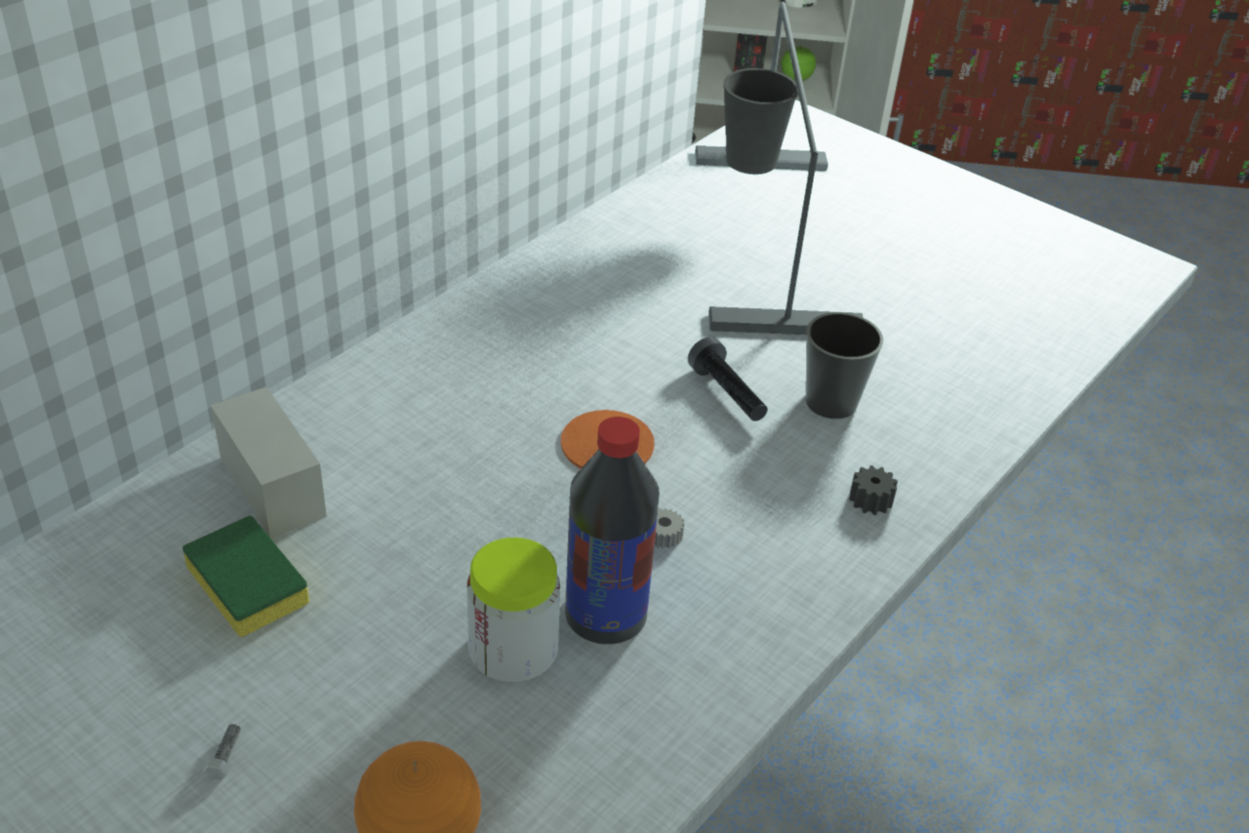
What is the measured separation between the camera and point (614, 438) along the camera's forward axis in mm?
967

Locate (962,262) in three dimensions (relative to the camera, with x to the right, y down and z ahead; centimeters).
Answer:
(37.6, -17.1, 151.5)

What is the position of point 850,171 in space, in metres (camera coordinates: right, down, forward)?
(0.274, -0.298, 1.653)

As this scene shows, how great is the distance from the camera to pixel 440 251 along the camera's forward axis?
63.50 inches

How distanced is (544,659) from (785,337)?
1.633 ft

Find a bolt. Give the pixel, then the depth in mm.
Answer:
[222,754], 968 mm

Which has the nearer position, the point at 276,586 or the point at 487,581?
the point at 487,581

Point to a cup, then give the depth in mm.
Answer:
(834, 374), 1256 mm

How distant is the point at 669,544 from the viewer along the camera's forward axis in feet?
3.796

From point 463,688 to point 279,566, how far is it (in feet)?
0.600

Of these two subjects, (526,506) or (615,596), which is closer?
(615,596)

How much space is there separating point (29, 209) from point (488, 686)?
1.842 feet

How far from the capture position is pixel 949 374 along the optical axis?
136.3 centimetres

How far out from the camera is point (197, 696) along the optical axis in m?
1.018

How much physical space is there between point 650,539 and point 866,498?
259mm

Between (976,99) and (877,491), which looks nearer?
(877,491)

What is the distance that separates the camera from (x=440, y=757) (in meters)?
0.902

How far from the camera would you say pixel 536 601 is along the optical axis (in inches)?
38.93

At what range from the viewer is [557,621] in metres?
1.032
